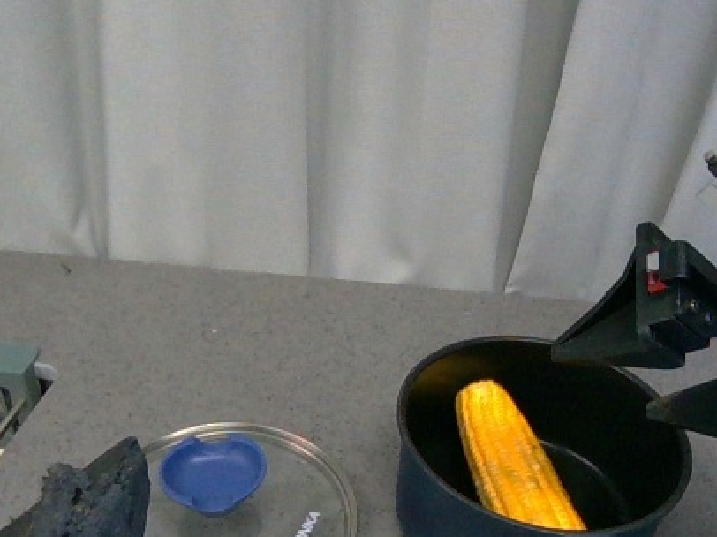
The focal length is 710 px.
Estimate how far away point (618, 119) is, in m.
0.601
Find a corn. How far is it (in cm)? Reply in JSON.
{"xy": [520, 488], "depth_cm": 39.6}
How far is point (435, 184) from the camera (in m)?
0.646
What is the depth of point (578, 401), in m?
0.491
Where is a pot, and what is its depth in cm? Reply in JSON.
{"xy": [622, 465], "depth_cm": 47.1}
